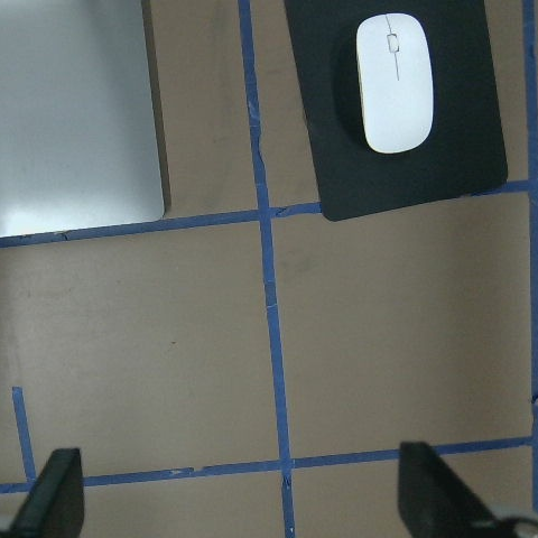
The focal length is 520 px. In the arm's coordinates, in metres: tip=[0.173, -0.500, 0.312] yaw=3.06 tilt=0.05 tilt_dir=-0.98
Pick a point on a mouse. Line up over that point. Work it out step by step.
Mouse: pixel (391, 42)
Spot straight below the gripper: (222, 305)
Gap right in the image ≈ 0.141 m
Gap up in the image ≈ 0.216 m
Image right, in the arm's axes = (cos(yaw), sin(yaw)) = (cos(3.06), sin(3.06)) = (-0.997, 0.082)
Image up, in the arm's axes = (-sin(yaw), cos(yaw)) = (-0.082, -0.997)
Move = gap right * image right + gap up * image up = 0.141 * (-0.997, 0.082) + 0.216 * (-0.082, -0.997) = (-0.158, -0.204) m
Goal = tip + move = (0.173, -0.500) + (-0.158, -0.204) = (0.015, -0.704) m
Length of the move = sqrt((-0.158)^2 + (-0.204)^2) = 0.258 m
Lined up before the move (within 0.02 m)? 0.258 >= 0.02, so no
